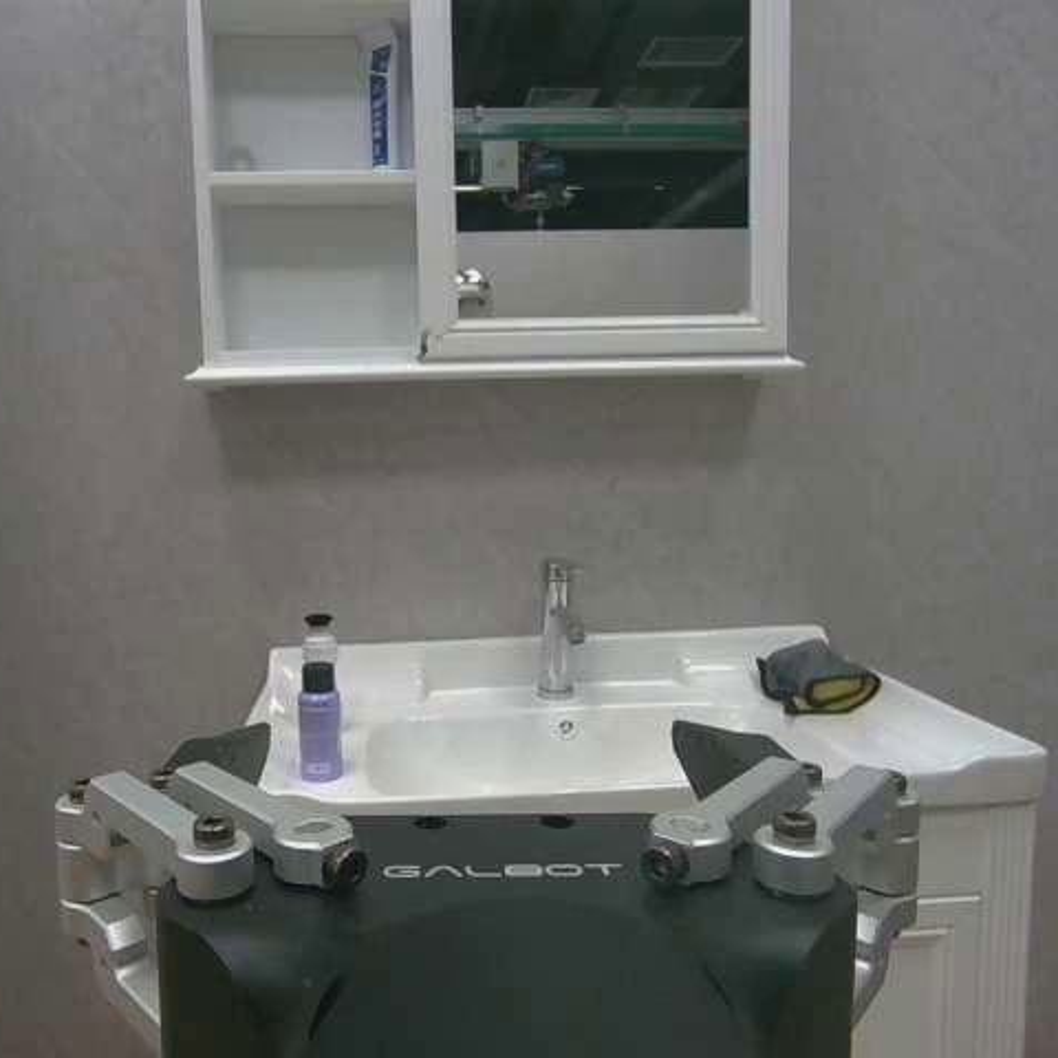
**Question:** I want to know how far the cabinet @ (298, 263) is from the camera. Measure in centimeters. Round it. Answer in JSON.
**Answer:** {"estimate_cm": 117}

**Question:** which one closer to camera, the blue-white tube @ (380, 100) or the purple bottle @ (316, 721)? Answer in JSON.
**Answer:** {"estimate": "purple bottle"}

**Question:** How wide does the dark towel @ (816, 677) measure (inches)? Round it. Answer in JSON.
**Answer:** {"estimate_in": 6}

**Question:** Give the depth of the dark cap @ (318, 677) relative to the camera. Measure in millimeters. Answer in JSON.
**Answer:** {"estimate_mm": 884}

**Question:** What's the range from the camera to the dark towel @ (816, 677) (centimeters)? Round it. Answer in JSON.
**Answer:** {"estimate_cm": 108}

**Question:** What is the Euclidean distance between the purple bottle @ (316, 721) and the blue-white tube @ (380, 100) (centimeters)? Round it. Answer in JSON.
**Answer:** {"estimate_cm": 81}

